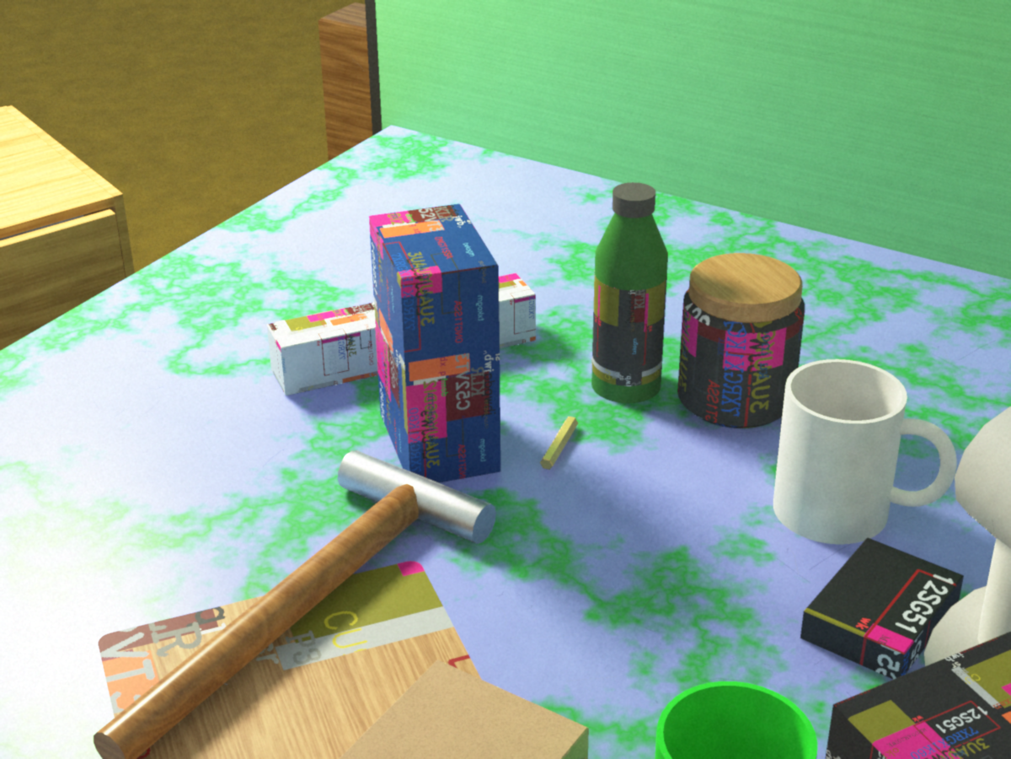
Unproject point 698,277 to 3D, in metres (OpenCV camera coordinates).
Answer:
(0.135, -0.072, 1.075)

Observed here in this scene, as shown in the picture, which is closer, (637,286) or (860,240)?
(637,286)

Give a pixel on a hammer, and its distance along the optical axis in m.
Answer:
(297, 594), 0.911 m

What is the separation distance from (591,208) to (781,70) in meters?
0.21

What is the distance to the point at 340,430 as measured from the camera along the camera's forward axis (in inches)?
43.26

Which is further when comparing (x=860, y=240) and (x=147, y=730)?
(x=860, y=240)

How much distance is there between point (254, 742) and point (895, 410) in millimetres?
432

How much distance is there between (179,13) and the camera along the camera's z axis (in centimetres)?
440.0

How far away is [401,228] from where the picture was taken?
1.01 meters

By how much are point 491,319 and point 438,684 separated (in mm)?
265

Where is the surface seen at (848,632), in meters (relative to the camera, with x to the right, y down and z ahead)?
(0.198, 0.145, 0.883)

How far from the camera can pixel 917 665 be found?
889 millimetres

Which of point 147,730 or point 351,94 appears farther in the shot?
point 351,94

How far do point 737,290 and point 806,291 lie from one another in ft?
0.75

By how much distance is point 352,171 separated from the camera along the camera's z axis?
147.5 centimetres

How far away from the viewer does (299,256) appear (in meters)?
1.33

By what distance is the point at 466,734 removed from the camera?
30.91 inches

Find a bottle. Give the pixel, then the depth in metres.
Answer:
[629,299], 1.080 metres

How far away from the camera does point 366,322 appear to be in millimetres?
1145
